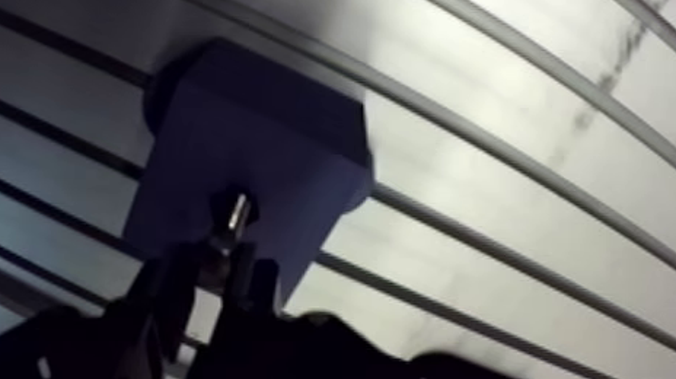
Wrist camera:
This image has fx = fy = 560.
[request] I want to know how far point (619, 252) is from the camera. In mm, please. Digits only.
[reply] 297
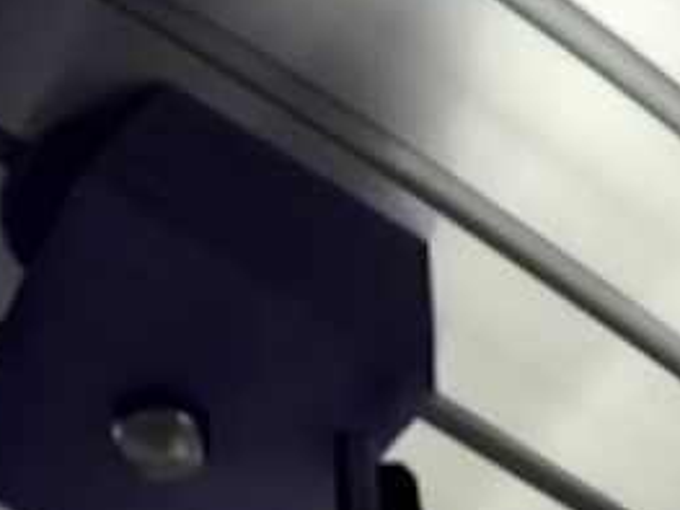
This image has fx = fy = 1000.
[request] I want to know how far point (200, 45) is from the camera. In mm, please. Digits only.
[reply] 230
